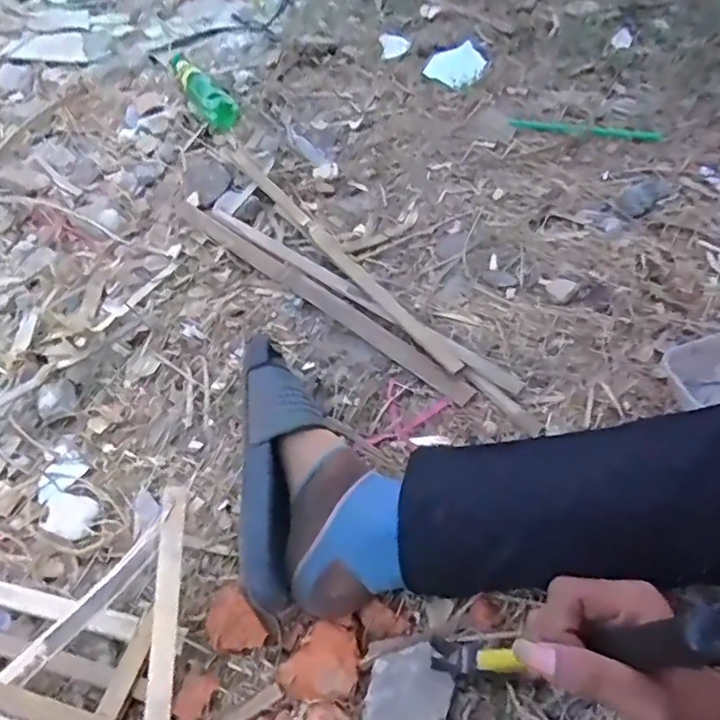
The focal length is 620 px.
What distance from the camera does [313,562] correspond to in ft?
1.594

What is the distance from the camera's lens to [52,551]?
58.8 centimetres

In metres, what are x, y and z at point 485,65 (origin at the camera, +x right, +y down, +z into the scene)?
(0.205, -0.485, 1.041)

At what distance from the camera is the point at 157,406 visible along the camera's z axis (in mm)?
690

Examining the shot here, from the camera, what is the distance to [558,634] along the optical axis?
306mm

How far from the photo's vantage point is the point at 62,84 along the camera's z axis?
1.133 metres

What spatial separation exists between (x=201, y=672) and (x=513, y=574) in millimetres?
270

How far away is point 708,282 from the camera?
0.703 m

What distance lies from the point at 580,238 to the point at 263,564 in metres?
0.536

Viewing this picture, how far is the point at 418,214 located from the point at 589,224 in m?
0.219

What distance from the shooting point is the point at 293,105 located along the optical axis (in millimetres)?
1064

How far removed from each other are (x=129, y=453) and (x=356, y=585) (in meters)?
0.313

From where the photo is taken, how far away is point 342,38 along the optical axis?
117.5cm

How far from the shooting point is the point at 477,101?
3.249 feet

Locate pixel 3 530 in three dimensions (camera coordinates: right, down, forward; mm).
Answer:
(-359, 172, 603)

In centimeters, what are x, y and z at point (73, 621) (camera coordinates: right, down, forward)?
(-22.3, 20.4, 46.6)

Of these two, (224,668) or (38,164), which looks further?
(38,164)

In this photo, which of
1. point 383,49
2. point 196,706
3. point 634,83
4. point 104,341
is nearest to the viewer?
point 196,706

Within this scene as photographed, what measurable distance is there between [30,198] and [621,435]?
87.1cm

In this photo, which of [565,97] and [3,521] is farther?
[565,97]

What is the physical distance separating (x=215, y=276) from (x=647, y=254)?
52.8 centimetres

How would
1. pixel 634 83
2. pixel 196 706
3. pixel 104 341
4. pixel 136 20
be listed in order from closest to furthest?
1. pixel 196 706
2. pixel 104 341
3. pixel 634 83
4. pixel 136 20
